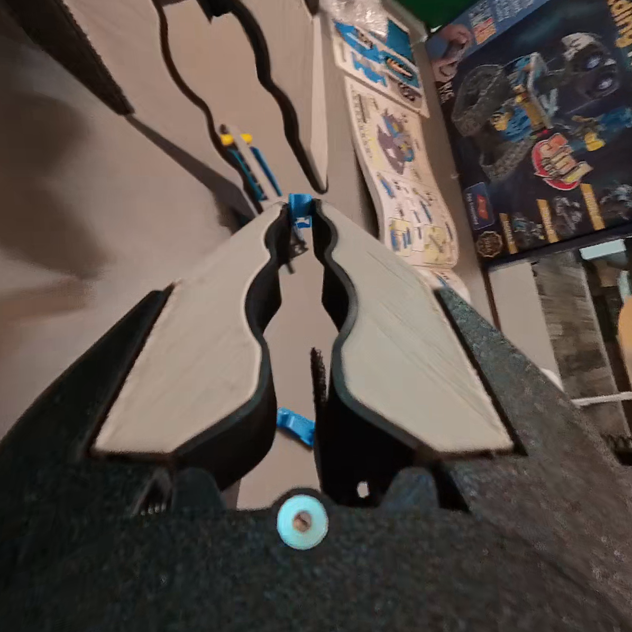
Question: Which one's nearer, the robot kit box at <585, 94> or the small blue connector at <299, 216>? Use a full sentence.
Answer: Of the robot kit box at <585, 94> and the small blue connector at <299, 216>, the lower depth value goes to the small blue connector.

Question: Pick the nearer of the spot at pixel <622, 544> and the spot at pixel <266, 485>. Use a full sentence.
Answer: Between the spot at pixel <622, 544> and the spot at pixel <266, 485>, the one more in the foreground is the spot at pixel <622, 544>.

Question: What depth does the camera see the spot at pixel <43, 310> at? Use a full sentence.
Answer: The spot at pixel <43, 310> lies at roughly 17.8cm from the camera.

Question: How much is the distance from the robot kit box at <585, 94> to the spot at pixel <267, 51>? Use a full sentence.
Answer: The spot at pixel <267, 51> lies at a distance from the robot kit box at <585, 94> of about 41.0cm.

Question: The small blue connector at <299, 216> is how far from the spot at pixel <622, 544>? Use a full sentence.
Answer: The distance separating the spot at pixel <622, 544> and the small blue connector at <299, 216> is roughly 10.9cm.

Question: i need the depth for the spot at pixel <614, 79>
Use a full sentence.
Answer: The picture puts the spot at pixel <614, 79> at a depth of 37.6cm.

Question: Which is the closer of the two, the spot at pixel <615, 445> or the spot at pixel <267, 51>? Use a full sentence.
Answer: Comparing the spot at pixel <615, 445> with the spot at pixel <267, 51>, the nearer to the camera is the spot at pixel <267, 51>.

